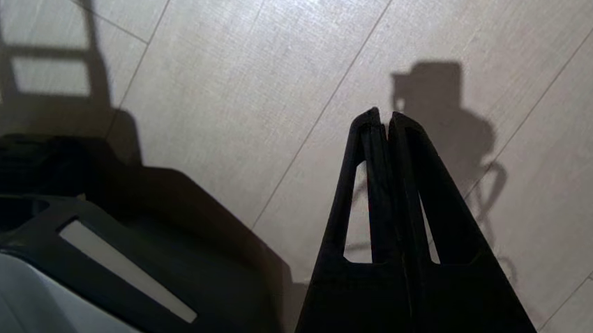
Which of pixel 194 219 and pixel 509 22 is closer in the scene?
pixel 509 22

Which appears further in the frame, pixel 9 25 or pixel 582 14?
pixel 9 25

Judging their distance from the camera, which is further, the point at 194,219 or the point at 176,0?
the point at 194,219

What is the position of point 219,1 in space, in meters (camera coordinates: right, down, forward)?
(-0.080, -0.173, 0.477)

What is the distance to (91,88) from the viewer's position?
53.0 cm

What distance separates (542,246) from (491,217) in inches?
3.14

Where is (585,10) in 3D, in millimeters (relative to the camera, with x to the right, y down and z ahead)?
(302, -163, 430)

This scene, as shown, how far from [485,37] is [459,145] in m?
0.12

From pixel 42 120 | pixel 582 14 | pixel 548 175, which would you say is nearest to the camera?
pixel 582 14

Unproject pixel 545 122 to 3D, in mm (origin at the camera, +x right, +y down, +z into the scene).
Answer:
(282, -50, 479)

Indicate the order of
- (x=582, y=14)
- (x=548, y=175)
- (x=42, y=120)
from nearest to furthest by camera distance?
(x=582, y=14) → (x=548, y=175) → (x=42, y=120)

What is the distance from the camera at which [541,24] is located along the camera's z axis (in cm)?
44.1

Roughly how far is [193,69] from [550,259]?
487 mm

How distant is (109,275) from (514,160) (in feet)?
1.39

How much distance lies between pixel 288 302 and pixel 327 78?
11.82 inches

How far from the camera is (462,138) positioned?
1.632 ft

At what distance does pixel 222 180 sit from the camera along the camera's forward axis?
553mm

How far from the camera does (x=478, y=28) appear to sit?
1.479ft

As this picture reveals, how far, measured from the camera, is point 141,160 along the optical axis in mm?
556

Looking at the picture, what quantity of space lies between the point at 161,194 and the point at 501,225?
1.359 ft

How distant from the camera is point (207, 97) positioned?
517 mm

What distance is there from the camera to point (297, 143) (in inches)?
20.66

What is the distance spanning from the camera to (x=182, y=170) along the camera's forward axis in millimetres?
554
